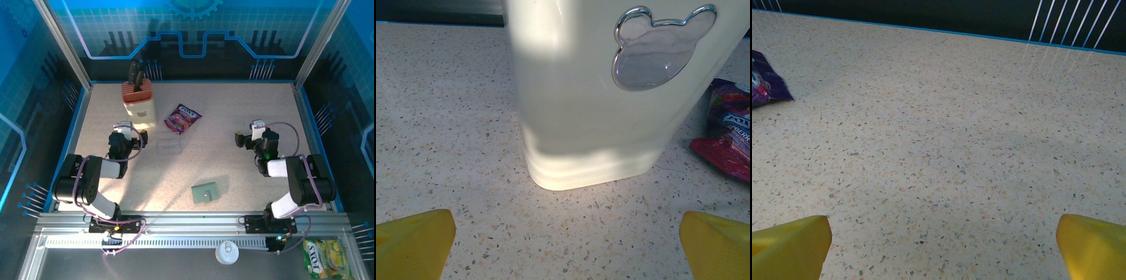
<question>From the jaws, how far left or right is the pink-purple snack packet at (x=763, y=87)? Use centimetres.</question>
<answer>left: 19.4</answer>
<question>Along the approach axis only, how far from the fingertips to the pink-purple snack packet at (x=763, y=87)? Use centimetres.</question>
<answer>17.8</answer>
<question>vertical distance from gripper axis to the pink-purple snack packet at (x=763, y=87) (gripper frame)? Use centimetres.</question>
<answer>up: 1.7</answer>
